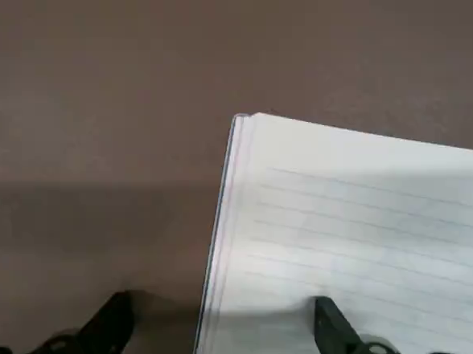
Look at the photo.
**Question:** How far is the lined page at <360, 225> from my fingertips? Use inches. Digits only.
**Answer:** 2.9

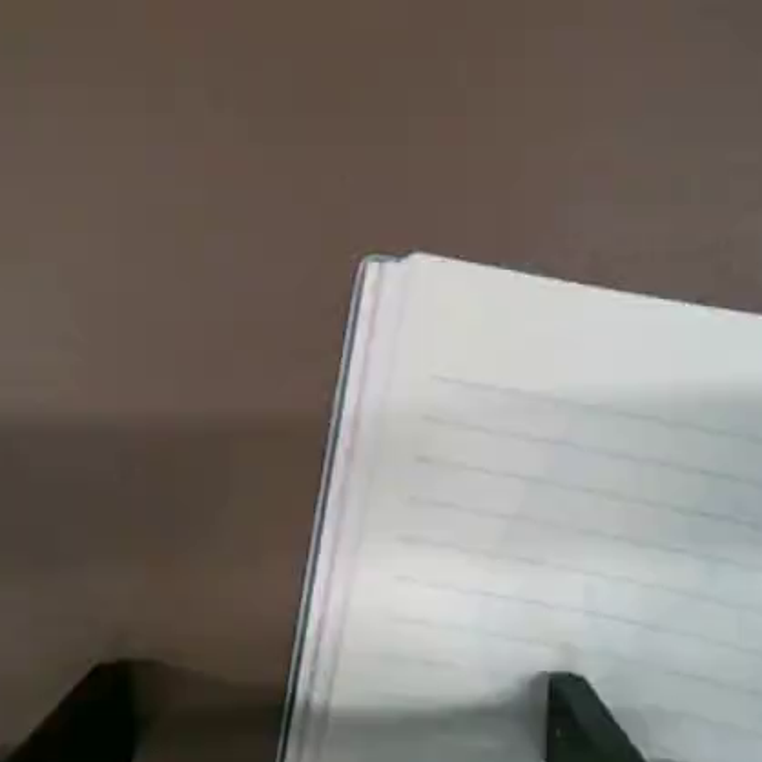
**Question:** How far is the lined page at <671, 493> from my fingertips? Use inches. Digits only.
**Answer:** 3.1

